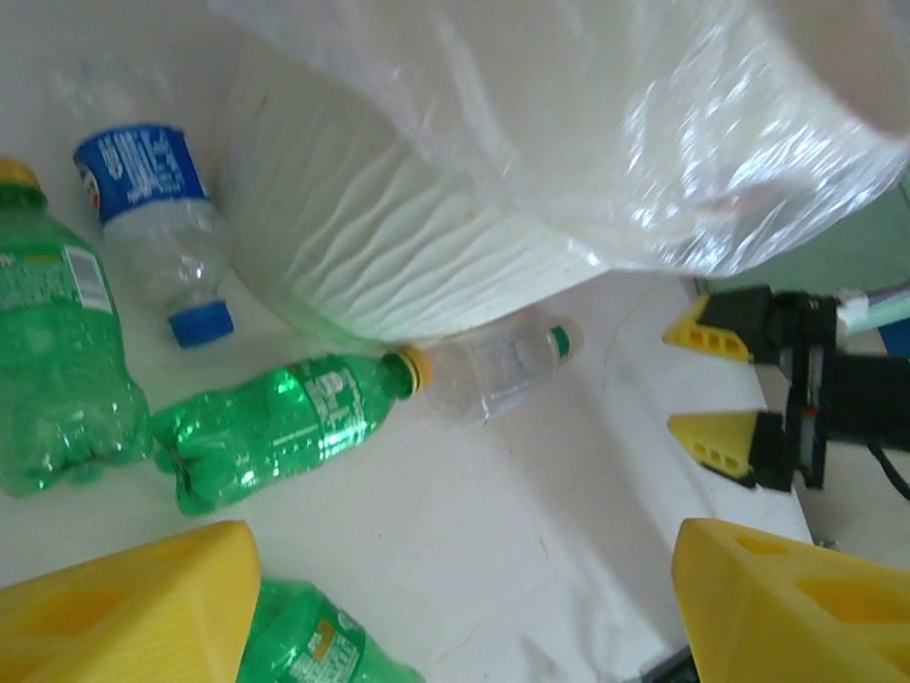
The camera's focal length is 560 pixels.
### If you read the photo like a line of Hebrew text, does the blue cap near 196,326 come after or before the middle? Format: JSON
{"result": "after"}

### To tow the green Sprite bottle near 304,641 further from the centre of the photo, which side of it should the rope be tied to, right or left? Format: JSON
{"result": "left"}

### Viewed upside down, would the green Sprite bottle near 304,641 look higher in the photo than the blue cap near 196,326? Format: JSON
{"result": "yes"}

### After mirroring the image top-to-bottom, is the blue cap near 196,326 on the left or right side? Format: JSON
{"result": "left"}

